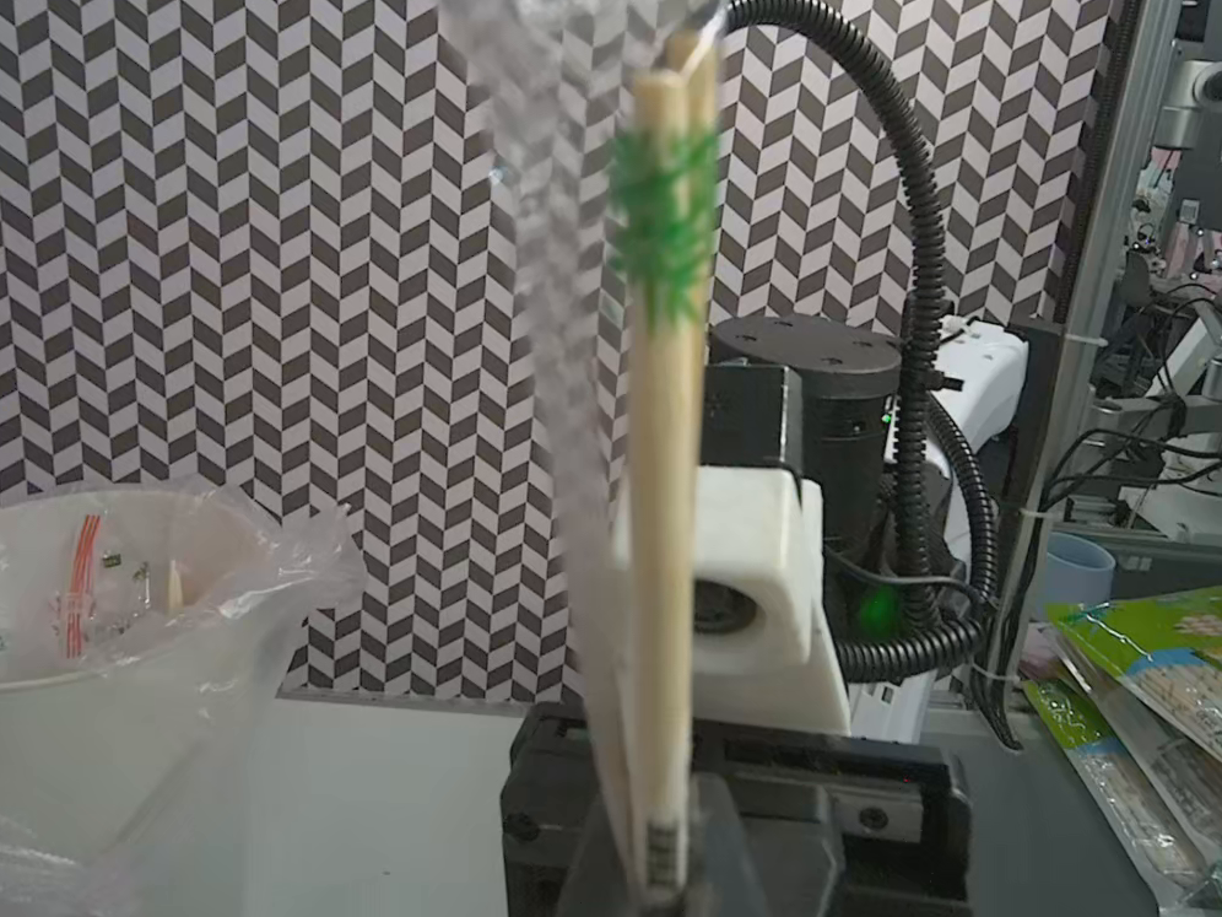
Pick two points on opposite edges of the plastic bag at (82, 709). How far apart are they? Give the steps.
True size ≈ 22.0 cm
Opposite edges: (67, 492), (98, 916)
Size in pixels = sqrt((98 - 67)^2 + (916 - 492)^2) = 425 px
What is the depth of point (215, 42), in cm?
61.9
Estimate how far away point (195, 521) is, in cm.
51.1
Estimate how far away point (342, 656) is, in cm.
75.6
